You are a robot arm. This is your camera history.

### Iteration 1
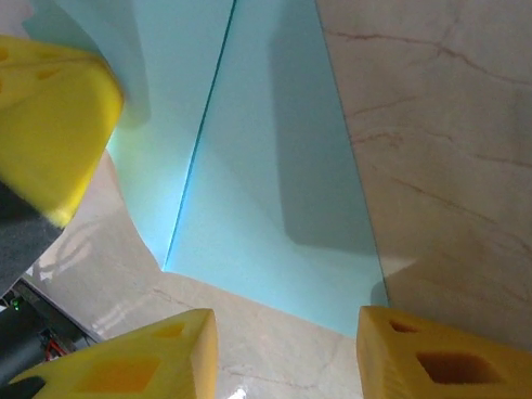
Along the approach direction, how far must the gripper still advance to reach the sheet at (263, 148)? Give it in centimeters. 1.6cm

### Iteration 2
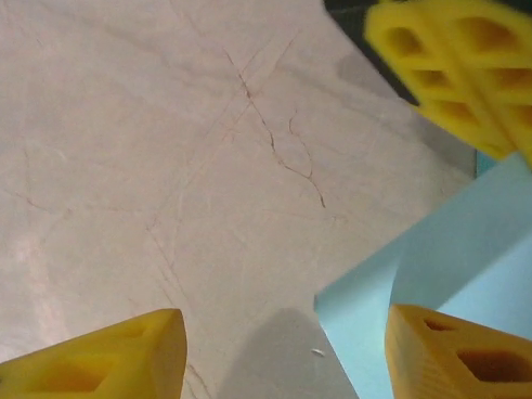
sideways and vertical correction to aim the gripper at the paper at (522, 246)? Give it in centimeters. Right 5.7cm; up 1.1cm
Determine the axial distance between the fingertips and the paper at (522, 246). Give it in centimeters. 1.6cm

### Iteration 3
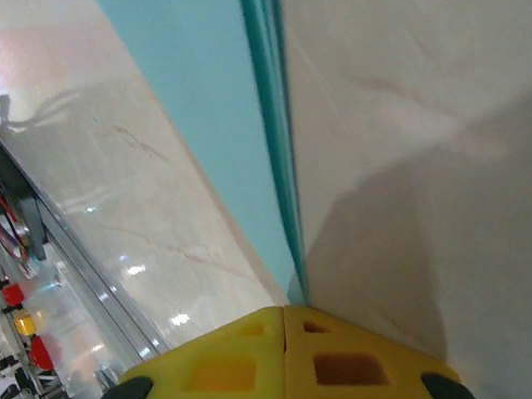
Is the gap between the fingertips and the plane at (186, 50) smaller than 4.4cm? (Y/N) N

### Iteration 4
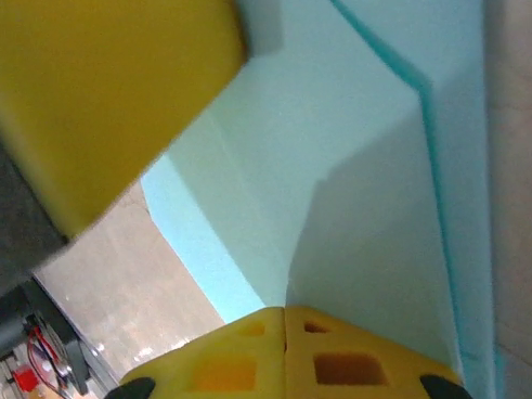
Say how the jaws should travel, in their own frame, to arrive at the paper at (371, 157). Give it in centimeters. Right 1.2cm; up 4.7cm; back 1.1cm
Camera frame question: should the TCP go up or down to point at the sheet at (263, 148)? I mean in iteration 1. Up
